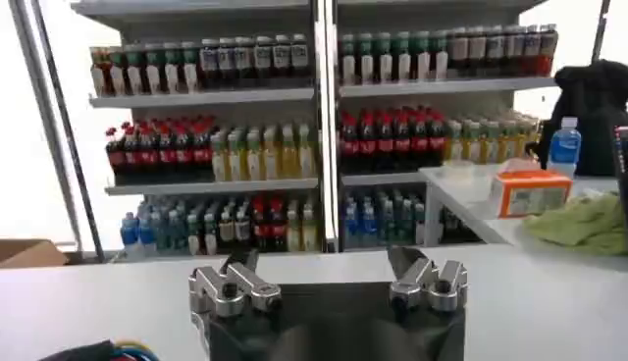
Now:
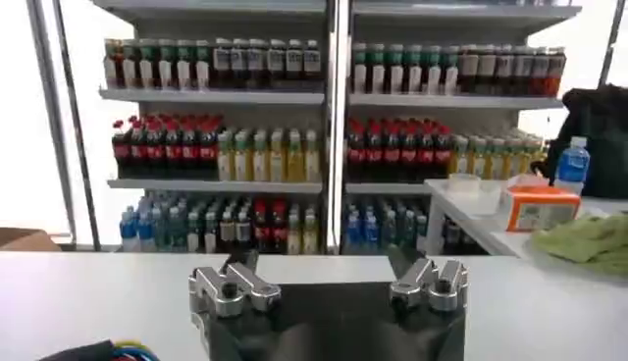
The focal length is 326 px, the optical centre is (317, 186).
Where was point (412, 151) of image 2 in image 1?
[406, 140]
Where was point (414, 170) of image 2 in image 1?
[409, 158]
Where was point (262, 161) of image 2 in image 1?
[256, 159]
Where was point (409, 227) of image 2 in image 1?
[407, 215]
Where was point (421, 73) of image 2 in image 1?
[410, 60]
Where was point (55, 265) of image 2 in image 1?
[50, 280]
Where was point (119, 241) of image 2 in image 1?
[121, 247]
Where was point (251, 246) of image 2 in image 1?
[251, 244]
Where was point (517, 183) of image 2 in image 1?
[508, 169]
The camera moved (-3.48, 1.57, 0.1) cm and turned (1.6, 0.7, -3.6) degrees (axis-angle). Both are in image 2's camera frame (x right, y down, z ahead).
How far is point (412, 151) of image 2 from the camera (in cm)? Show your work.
In image 1: (406, 140)
Lens distortion: small
With the camera's turn undone = (406, 140) rotated by (-1.6, -0.7, 3.6) degrees = (404, 155)
Parallax in x = 404 - 412 = -8 px, too small to triangulate
Depth by eye ≈ 133.8 cm
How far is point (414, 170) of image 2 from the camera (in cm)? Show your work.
In image 1: (409, 158)
Lens distortion: small
With the camera's turn undone = (409, 158) rotated by (-1.6, -0.7, 3.6) degrees = (406, 173)
Parallax in x = 406 - 414 = -8 px, too small to triangulate
Depth by eye ≈ 136.8 cm
